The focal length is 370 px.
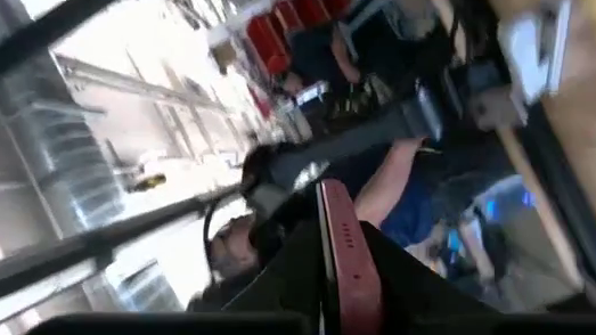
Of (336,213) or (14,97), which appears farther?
(14,97)

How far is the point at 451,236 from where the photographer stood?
6.710 feet

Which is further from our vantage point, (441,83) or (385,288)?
(441,83)

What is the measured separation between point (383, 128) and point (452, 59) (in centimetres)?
12.3

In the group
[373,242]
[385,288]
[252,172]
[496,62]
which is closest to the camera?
[385,288]

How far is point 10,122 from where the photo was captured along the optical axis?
216.7 centimetres

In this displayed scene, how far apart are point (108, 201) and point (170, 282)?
716 mm

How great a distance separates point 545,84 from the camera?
16.31 inches

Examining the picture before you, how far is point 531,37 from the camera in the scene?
36.5 cm

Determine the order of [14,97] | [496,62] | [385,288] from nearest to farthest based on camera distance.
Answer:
[385,288] → [496,62] → [14,97]

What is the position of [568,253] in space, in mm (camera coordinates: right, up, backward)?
(418, -133, -555)

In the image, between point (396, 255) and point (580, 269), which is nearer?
point (396, 255)

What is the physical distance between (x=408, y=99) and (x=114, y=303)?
7.641 feet

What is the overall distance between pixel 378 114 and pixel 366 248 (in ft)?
1.48

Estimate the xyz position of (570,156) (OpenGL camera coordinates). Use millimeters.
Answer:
(349, 14, -462)

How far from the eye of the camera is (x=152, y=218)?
2.55 meters

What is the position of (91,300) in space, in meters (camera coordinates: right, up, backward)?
(-1.186, -0.765, -2.119)

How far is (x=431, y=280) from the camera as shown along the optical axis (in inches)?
2.66

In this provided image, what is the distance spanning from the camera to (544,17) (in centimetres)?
36.9

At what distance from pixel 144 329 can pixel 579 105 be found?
0.49 meters

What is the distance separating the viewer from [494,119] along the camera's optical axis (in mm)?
487

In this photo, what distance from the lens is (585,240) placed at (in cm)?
48.2

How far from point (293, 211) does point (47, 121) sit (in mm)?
2567
